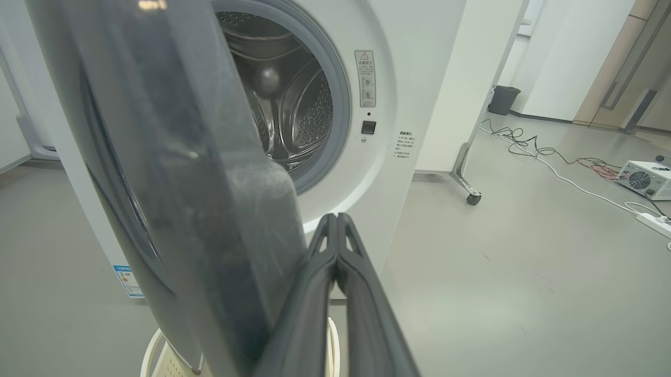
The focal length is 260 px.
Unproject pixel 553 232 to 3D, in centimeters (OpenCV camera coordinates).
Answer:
(88.5, 20.1, 101.8)

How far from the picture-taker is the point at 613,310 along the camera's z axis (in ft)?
2.322

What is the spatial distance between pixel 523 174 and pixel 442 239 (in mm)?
970

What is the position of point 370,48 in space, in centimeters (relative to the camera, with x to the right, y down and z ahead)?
(4.9, -18.0, 34.6)

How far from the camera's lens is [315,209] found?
1.588 ft

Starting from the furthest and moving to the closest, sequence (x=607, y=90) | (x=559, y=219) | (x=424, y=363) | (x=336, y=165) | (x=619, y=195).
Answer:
(x=607, y=90) → (x=619, y=195) → (x=559, y=219) → (x=424, y=363) → (x=336, y=165)

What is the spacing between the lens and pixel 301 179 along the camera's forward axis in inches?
17.64

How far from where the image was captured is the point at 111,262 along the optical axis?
1.606ft

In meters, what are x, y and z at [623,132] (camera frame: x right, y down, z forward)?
(3.180, -0.555, 2.688)

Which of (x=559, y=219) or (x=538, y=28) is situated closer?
(x=559, y=219)

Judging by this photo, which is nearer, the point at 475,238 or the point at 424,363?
the point at 424,363

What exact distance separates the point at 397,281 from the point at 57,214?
1079 mm

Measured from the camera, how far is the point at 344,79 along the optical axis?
0.364 metres

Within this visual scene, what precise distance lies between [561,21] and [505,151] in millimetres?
1518

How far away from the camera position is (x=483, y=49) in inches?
37.98

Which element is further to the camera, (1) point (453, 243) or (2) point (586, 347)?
(1) point (453, 243)

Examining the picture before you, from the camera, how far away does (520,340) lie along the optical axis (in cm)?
61.0

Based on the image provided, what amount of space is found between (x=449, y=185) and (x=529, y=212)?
350 mm

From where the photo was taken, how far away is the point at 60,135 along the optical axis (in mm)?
357

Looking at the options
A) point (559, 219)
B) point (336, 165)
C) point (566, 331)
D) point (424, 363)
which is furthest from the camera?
point (559, 219)

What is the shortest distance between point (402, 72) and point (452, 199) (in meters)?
0.948

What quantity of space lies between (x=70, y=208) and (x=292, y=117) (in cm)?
80.6

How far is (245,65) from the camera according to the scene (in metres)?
0.651
